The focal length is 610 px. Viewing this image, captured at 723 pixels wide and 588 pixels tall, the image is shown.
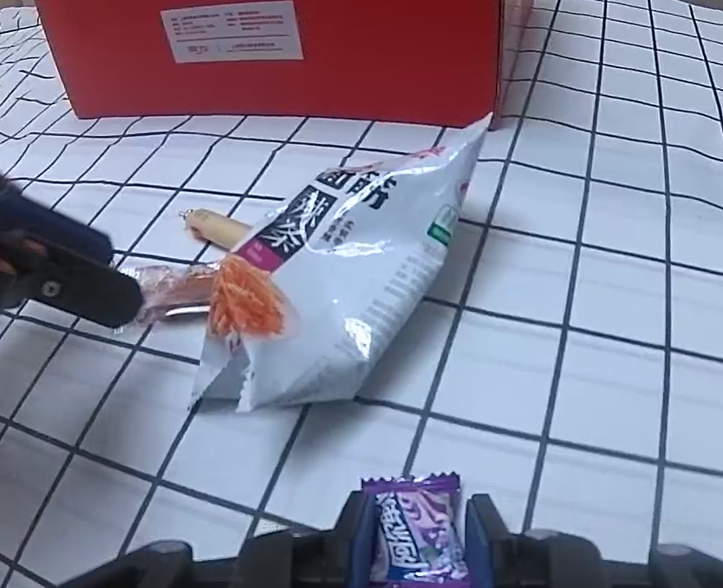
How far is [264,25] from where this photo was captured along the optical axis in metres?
0.288

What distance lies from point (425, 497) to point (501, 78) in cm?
21.6

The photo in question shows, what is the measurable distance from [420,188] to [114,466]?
0.139m

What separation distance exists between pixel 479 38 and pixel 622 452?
0.193m

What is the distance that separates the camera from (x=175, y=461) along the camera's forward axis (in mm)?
186

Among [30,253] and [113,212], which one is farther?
[113,212]

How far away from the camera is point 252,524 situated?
0.168 m

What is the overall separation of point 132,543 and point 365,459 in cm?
7.8

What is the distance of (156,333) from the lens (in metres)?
0.227

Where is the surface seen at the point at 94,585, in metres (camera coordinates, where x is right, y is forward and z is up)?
(-0.040, 0.075, -0.040)

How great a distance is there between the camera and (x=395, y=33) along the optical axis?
0.272 metres

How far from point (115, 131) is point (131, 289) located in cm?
20.5

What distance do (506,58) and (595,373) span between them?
0.177 m

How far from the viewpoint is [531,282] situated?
0.735 ft

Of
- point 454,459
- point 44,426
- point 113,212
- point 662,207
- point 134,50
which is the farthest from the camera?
point 134,50

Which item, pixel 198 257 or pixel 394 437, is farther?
pixel 198 257

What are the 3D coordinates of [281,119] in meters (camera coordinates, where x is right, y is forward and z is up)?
(-0.046, 0.329, 0.097)

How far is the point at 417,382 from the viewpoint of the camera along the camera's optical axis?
0.646ft

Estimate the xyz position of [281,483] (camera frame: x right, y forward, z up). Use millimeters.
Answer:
(-25, 177, -56)

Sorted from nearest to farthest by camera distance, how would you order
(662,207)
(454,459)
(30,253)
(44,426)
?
(30,253) → (454,459) → (44,426) → (662,207)

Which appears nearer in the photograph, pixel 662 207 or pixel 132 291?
pixel 132 291

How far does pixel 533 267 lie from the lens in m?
0.229

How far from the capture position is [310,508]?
17.0 centimetres
